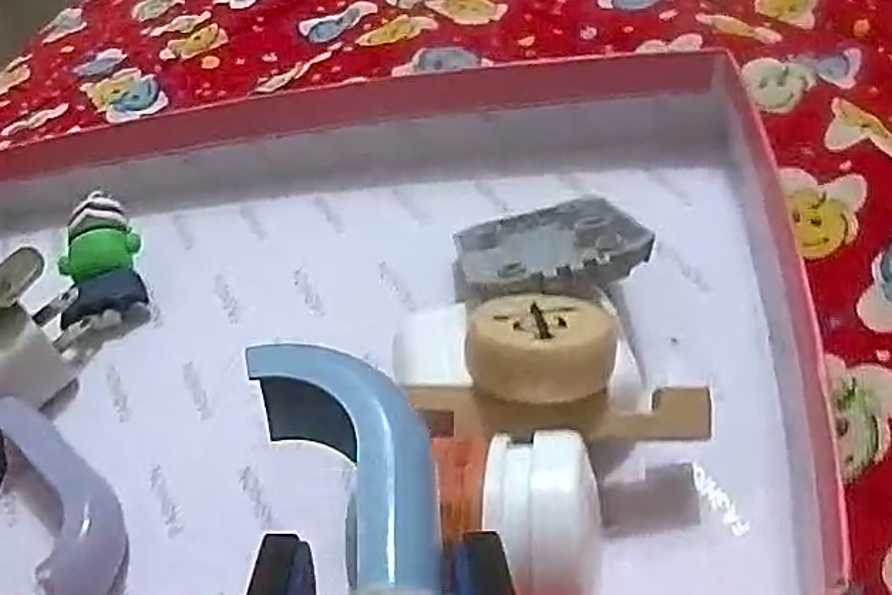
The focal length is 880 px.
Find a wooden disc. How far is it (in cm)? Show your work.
Location: (534, 340)
Opposite edges: (466, 348), (617, 354)
Apparent span = sqrt((617 - 466)^2 + (354 - 348)^2) = 151 px
True span: about 3.0 cm
Distance = focal length * true span / apparent span = 880 * 3.0 / 151 = 17.5 cm
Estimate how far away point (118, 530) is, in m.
0.201
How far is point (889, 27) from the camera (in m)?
0.315
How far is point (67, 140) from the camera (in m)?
0.295
